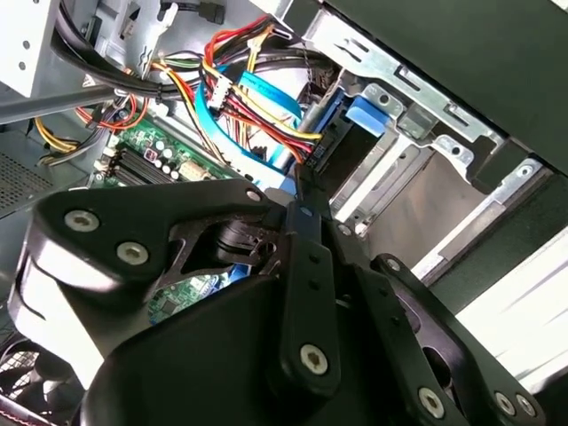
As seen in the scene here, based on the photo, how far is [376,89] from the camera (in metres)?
0.137

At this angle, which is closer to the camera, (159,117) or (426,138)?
(426,138)

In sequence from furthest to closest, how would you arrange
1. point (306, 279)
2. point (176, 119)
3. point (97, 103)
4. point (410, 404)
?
point (176, 119), point (97, 103), point (306, 279), point (410, 404)

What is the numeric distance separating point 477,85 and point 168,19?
0.203 metres

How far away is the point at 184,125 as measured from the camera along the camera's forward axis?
1.043 ft

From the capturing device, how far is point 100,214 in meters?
0.076

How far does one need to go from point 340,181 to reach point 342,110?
1.24 inches

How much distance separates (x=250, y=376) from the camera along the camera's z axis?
65 mm

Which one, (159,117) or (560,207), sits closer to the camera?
(560,207)

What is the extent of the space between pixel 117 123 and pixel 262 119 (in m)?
0.199

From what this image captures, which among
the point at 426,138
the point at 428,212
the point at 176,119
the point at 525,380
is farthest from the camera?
the point at 525,380

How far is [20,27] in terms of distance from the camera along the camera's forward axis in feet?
0.485

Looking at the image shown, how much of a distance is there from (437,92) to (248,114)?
7.5 cm

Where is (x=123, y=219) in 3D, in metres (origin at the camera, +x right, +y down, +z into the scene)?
(-0.036, 0.002, 0.078)

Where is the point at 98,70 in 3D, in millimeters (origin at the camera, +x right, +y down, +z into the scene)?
(-118, -90, 223)

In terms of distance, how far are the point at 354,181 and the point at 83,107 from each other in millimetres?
234

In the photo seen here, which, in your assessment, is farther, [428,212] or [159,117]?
[159,117]

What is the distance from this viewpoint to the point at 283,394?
62mm

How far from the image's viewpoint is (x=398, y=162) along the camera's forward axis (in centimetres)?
30.2

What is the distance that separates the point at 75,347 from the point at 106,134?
12.09 inches

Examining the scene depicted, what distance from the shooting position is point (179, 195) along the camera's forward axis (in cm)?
9.5

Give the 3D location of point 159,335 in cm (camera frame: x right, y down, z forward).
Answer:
(-2.3, 2.3, 6.4)

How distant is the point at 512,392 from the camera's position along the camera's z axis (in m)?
0.087
